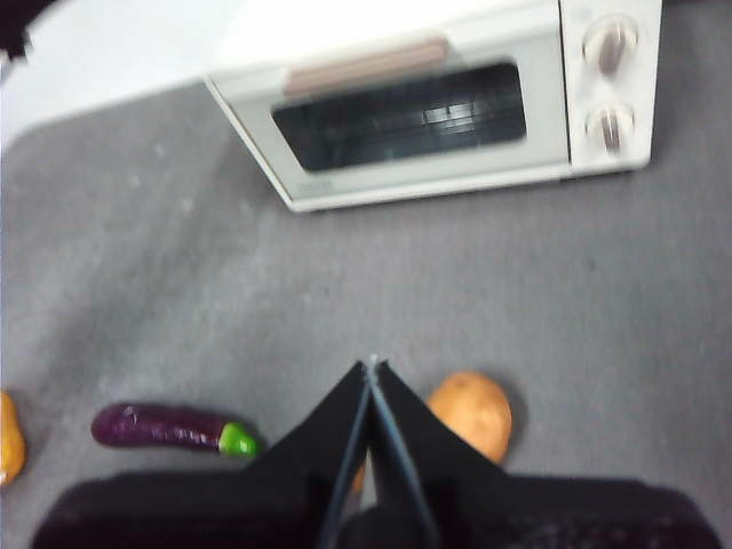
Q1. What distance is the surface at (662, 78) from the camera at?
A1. 0.547 m.

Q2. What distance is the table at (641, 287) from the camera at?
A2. 0.416 m.

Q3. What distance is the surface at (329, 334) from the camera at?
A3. 0.485 m.

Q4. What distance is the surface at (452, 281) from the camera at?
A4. 0.477 m.

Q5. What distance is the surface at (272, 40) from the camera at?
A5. 0.433 m.

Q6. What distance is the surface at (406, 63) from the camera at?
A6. 0.385 m.

